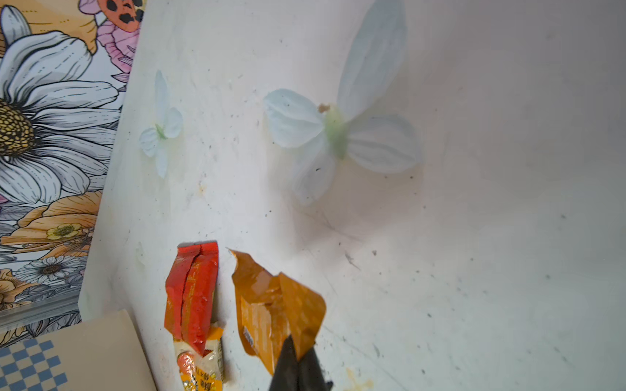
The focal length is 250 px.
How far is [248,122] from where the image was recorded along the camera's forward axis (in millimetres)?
200

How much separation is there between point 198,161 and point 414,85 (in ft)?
0.671

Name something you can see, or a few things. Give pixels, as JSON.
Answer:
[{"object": "orange sachet", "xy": [275, 309]}]

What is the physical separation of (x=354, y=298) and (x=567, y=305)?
93 millimetres

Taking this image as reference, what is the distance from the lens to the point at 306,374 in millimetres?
69

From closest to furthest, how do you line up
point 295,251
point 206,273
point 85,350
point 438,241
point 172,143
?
point 438,241 → point 295,251 → point 206,273 → point 172,143 → point 85,350

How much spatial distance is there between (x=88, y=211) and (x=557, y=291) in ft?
2.375

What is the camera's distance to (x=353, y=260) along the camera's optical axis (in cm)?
15.2

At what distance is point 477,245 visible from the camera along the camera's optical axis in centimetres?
11.7

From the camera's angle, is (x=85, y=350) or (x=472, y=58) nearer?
(x=472, y=58)

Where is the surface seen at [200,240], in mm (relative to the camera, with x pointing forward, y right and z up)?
(254, -121, -46)

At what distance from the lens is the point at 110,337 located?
34.5 cm

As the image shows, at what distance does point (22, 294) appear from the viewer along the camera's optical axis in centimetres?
58.9

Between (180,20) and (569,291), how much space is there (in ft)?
1.116

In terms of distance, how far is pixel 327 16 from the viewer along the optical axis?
0.510ft

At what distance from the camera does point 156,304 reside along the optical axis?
13.16 inches

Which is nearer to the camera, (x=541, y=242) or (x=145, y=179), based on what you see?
(x=541, y=242)

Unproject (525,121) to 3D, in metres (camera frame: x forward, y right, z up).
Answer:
(0.107, 0.085, 0.027)
